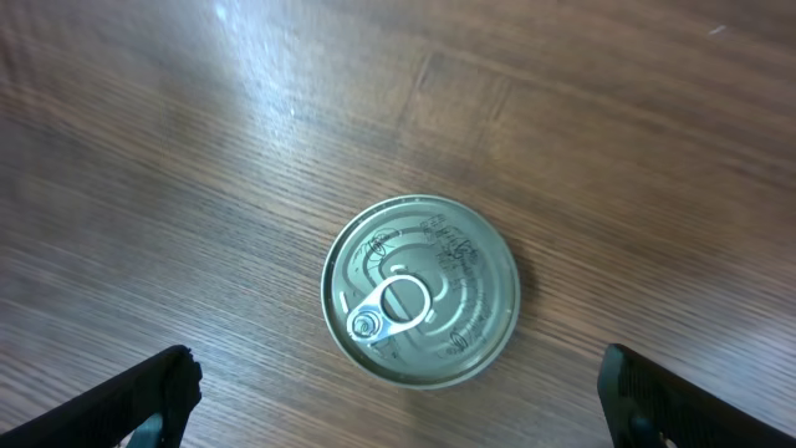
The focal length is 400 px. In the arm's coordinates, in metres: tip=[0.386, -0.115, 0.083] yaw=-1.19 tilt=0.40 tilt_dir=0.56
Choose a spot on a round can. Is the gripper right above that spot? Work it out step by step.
Round can: pixel (421, 279)
Going straight down, the gripper lands at: (408, 302)
Offset right in the picture: about 0.005 m
Offset up in the picture: about 0.009 m
Picture right, in the arm's axes = (cos(yaw), sin(yaw)) = (cos(-1.19), sin(-1.19)) = (0.372, -0.928)
Picture up, in the arm's axes = (-sin(yaw), cos(yaw)) = (0.928, 0.372)
Move = offset right * picture right + offset up * picture up = 0.005 * (0.372, -0.928) + 0.009 * (0.928, 0.372) = (0.010, -0.001) m
Target = tip + move = (0.386, -0.115) + (0.010, -0.001) = (0.396, -0.116) m
Distance to move = sqrt(0.010^2 + (-0.001)^2) = 0.010 m
Lined up (within 0.02 m)? 0.010 < 0.02, so yes
